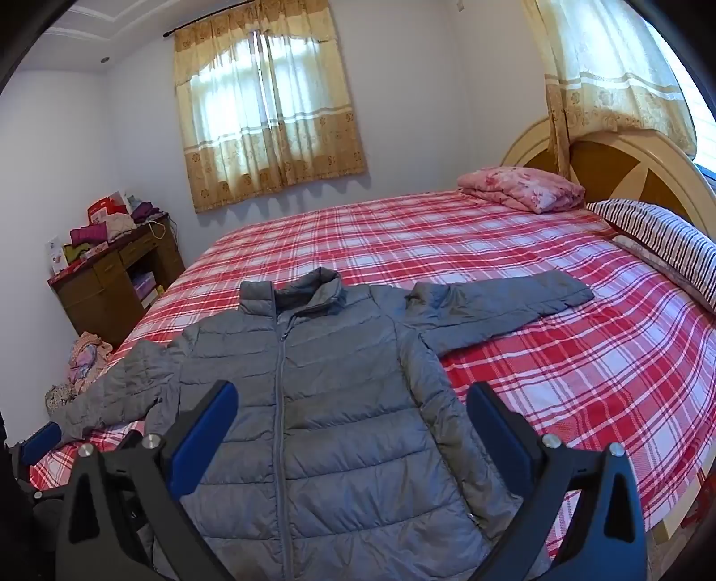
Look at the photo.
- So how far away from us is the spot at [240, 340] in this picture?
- About 476 millimetres from the camera.
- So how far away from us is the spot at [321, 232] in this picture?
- About 1024 millimetres from the camera.
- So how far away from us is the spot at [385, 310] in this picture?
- About 482 millimetres from the camera.
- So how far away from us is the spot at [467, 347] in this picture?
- About 385 millimetres from the camera.
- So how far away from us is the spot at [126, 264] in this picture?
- About 1471 millimetres from the camera.
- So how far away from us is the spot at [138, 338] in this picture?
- About 574 millimetres from the camera.
